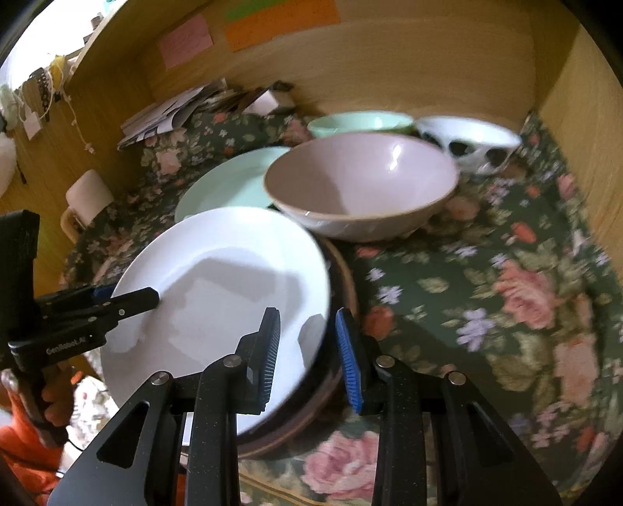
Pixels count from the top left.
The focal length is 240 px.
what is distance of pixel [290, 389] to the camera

9.9 cm.

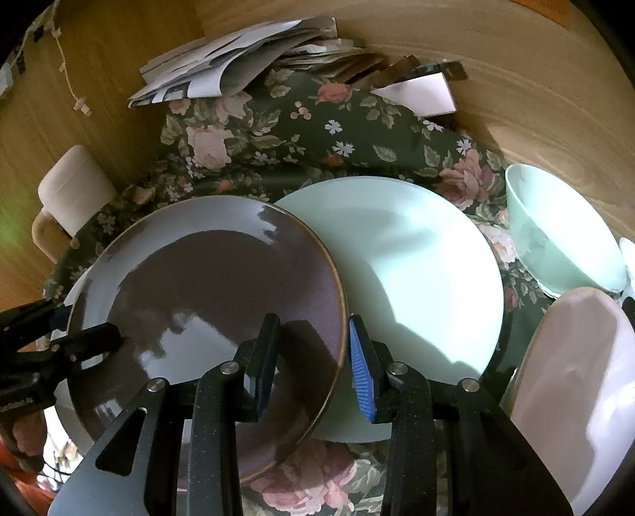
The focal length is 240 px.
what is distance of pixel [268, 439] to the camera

8.2 cm.

